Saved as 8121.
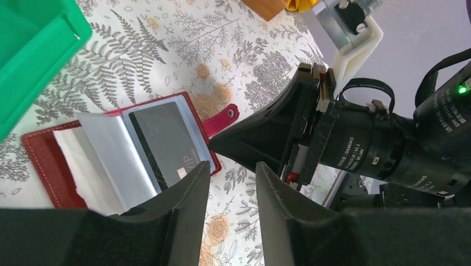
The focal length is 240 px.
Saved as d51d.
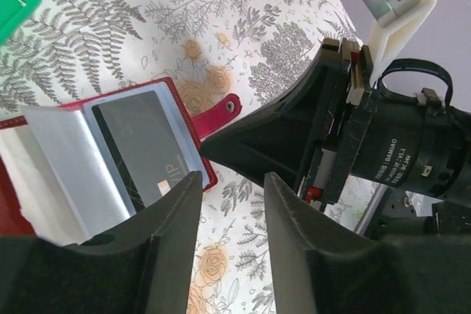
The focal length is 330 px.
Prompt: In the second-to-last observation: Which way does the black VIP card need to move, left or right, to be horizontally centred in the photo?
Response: Right.

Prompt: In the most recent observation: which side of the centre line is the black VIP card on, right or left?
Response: Left.

